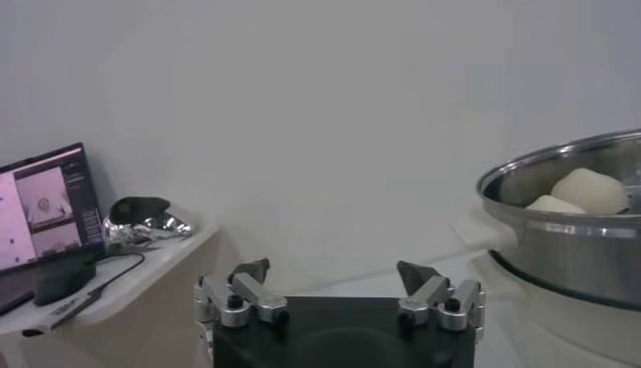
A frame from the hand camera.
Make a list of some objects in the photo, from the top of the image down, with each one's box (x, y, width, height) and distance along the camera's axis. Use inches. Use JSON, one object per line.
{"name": "metal steamer pot", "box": [477, 130, 164, 181], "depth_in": 9.5}
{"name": "laptop", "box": [0, 143, 104, 172], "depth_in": 29.1}
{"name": "white steamed bun", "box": [551, 168, 78, 46], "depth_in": 15.0}
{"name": "white steamed bun", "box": [527, 195, 59, 19], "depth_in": 13.7}
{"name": "dark green object", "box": [109, 197, 61, 28], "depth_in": 26.3}
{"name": "black computer mouse", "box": [34, 264, 62, 42], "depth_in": 19.8}

